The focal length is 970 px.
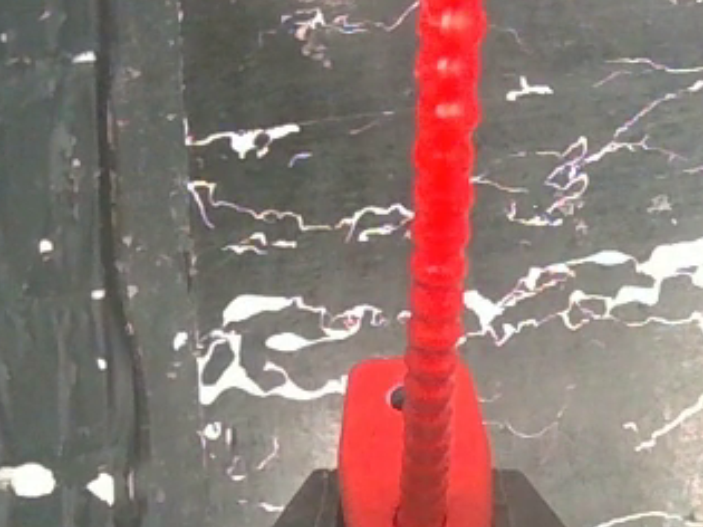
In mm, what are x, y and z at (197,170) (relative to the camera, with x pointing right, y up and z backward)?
(-58, 34, -380)

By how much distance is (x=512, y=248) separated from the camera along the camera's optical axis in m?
0.345

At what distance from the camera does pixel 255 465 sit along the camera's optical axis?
352 millimetres

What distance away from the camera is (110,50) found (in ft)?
1.322

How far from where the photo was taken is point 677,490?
31.5 cm

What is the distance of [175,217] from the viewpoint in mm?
381

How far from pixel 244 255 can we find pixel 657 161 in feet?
0.506

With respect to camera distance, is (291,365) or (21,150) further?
(21,150)

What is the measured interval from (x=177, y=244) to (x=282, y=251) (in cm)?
4.3

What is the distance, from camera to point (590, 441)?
325 mm

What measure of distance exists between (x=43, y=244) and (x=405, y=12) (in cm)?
16.6

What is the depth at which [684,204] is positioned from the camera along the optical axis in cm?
33.4

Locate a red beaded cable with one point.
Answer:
(445, 90)

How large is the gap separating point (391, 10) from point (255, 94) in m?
0.060

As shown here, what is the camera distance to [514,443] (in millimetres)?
332

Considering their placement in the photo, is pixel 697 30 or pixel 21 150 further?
pixel 21 150

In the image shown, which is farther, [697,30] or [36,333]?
[36,333]

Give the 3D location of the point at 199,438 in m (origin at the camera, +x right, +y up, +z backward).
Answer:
(-0.056, -0.065, -0.361)
